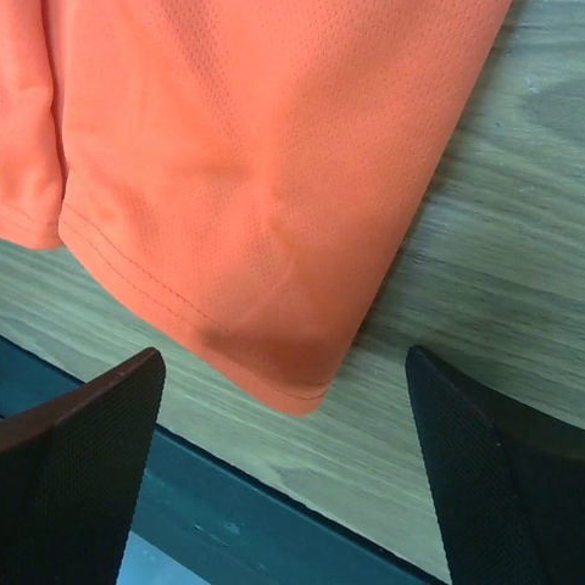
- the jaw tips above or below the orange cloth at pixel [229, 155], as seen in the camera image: Below.
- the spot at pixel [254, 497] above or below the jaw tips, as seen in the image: Below.
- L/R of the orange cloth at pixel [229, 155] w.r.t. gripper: Left.
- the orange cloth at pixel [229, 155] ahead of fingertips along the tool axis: 3.5 centimeters.
